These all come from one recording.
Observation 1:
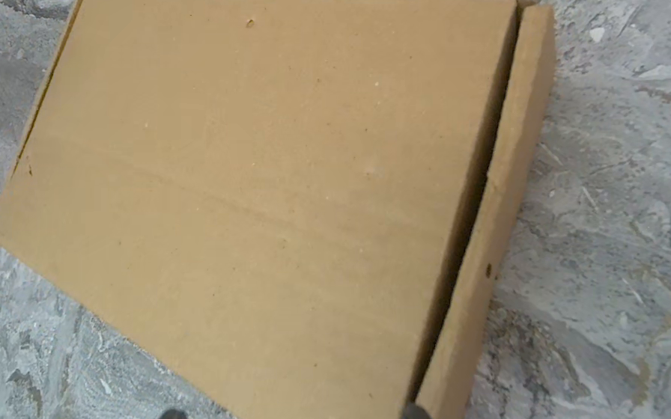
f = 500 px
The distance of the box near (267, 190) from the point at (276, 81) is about 1.8in.
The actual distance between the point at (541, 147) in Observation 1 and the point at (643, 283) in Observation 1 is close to 2.2in.
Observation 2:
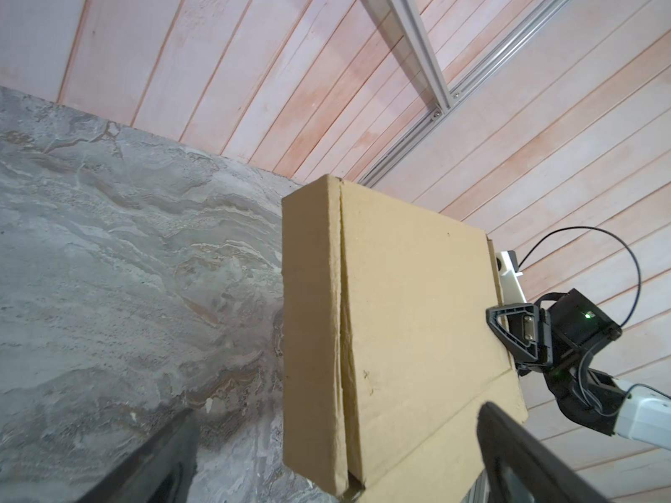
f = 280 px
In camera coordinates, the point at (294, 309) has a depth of 6.8in.
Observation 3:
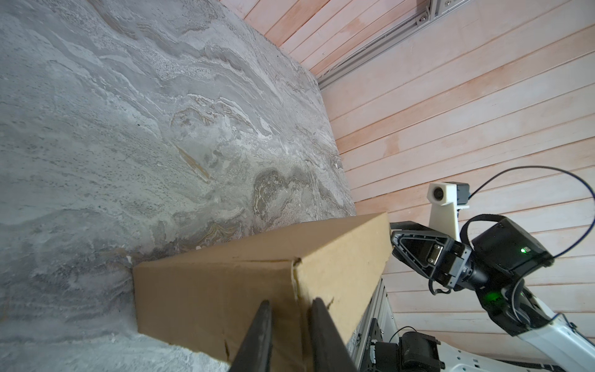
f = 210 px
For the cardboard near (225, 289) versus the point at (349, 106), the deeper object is the point at (349, 106).
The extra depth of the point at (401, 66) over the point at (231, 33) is 11.8in.
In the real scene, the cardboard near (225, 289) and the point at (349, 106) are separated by 31.2in, point to point.
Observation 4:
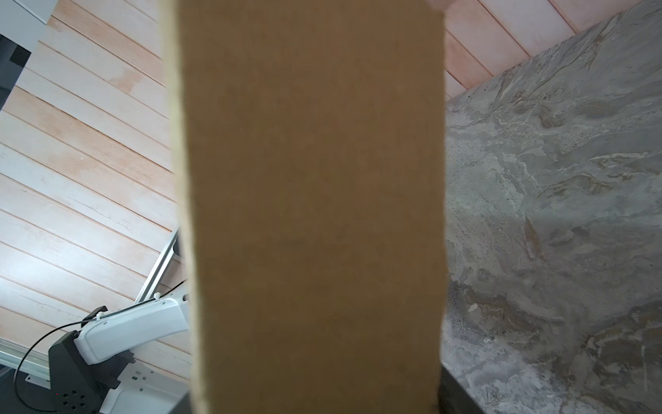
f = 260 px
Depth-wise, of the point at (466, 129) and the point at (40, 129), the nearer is the point at (466, 129).
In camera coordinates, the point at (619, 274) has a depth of 8.3in.
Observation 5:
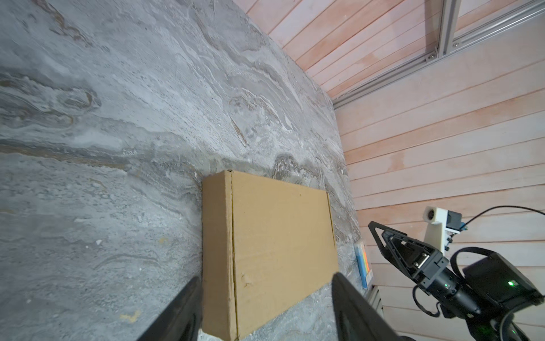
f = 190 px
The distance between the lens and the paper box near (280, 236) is 10.5in.
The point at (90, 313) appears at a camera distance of 5.8in.
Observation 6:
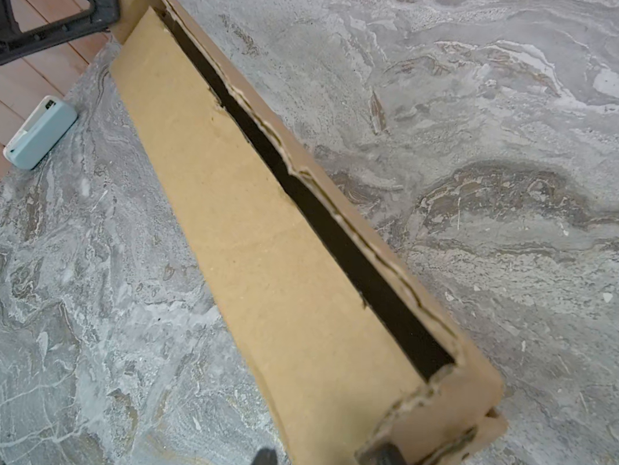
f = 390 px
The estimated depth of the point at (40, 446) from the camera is 13.8in.
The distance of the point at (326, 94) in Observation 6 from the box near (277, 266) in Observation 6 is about 12.1in.
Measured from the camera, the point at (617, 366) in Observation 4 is 7.4in away.
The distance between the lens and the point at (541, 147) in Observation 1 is 8.3in.
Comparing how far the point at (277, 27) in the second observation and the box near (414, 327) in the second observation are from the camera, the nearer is the box near (414, 327) in the second observation.
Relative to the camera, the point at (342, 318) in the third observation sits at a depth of 4.8in.
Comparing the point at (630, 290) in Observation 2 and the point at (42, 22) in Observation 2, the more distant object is the point at (630, 290) in Observation 2.
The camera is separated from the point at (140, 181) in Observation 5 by 7.7in.
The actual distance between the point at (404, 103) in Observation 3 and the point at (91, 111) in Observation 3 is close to 30.8in.
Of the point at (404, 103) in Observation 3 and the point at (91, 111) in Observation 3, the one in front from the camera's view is the point at (91, 111) in Observation 3.
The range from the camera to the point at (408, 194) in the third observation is 28.9in.
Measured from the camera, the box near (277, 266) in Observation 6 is 5.4in away.
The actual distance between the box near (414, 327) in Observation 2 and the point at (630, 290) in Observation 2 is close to 28.6in.
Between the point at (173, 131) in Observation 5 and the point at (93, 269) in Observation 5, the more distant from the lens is the point at (173, 131) in Observation 5.
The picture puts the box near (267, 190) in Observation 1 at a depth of 8.0in.
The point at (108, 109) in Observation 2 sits 15.0in from the camera.
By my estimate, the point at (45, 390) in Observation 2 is 7.8in from the camera.
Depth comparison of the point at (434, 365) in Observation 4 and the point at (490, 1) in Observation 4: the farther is the point at (490, 1) in Observation 4.
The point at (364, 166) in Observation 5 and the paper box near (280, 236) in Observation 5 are 26.6in apart.
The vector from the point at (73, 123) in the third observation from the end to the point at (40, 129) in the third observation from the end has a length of 2.9in.
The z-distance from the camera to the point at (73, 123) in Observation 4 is 26.0in.
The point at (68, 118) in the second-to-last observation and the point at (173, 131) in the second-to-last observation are 3.5in apart.
